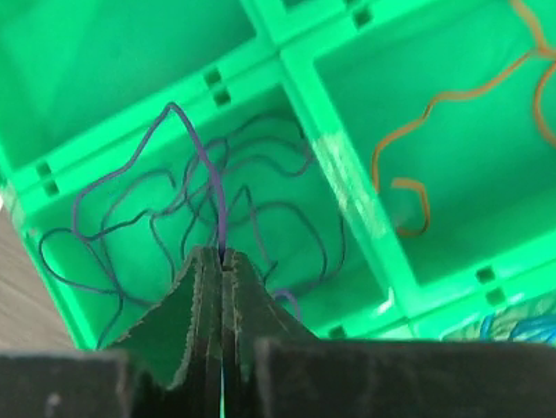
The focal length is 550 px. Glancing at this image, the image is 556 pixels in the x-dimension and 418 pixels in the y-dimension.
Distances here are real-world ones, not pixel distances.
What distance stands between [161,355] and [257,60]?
0.547 ft

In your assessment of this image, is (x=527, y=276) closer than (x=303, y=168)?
Yes

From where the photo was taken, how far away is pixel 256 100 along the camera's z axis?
0.240m

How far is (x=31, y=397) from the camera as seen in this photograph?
0.031m

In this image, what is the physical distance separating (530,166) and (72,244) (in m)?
0.248

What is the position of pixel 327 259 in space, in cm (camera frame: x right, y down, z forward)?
(2.6, 2.8, 30.3)

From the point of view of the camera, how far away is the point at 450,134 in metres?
0.290

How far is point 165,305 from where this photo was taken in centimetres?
10.1

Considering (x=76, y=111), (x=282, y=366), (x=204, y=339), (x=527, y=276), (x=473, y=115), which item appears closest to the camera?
(x=282, y=366)

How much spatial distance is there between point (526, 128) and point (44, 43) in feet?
0.893

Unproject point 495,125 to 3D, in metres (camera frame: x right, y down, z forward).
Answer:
(0.111, -0.043, 0.287)

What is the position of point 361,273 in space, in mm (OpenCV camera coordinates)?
(43, 33, 289)

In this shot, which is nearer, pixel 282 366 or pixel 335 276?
pixel 282 366

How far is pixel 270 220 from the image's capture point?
306mm

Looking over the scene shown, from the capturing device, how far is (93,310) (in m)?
0.289

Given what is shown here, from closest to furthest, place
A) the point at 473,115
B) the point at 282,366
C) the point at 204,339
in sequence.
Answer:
the point at 282,366, the point at 204,339, the point at 473,115

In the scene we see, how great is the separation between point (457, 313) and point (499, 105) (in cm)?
12.3

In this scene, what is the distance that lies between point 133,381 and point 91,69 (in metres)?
0.306

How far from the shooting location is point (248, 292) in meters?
0.109

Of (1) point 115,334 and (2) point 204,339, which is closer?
(2) point 204,339

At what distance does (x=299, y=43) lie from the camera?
0.706 ft

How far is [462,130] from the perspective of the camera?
0.949ft

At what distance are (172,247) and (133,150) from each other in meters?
0.094
